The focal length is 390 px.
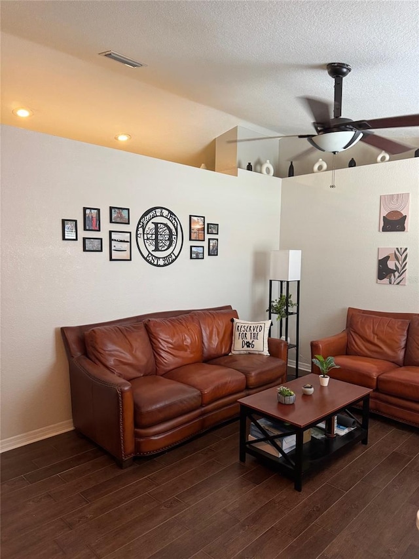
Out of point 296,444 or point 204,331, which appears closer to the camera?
point 296,444

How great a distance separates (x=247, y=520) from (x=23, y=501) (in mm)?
1399

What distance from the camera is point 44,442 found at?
3.21 meters

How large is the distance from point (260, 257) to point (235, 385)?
2.26 meters

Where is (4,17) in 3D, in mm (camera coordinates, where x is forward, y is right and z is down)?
(2693, -1419, -1810)

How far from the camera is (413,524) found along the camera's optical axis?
2275mm

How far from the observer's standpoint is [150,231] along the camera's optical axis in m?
4.01

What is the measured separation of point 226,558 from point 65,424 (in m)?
1.96

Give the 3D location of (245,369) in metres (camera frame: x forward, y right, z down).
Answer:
(3.73, 0.34, 0.86)

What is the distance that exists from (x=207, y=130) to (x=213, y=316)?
2.38 meters

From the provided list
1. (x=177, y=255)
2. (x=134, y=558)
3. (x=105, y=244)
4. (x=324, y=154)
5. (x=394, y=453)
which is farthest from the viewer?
(x=324, y=154)

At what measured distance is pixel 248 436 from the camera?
9.98 ft

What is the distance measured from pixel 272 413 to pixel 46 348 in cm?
194

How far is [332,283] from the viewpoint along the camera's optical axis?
501 cm

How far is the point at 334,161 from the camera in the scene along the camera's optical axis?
5.11 metres

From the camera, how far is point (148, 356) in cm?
354

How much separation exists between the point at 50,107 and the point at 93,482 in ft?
11.2

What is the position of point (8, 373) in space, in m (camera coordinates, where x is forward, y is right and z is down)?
(3.10, -1.59, 0.75)

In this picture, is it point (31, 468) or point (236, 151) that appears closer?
point (31, 468)

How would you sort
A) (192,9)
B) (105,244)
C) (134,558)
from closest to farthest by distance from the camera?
(134,558) < (192,9) < (105,244)

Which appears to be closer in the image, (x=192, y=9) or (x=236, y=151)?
(x=192, y=9)

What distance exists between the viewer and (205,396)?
3.24m

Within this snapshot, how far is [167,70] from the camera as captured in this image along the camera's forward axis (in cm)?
344
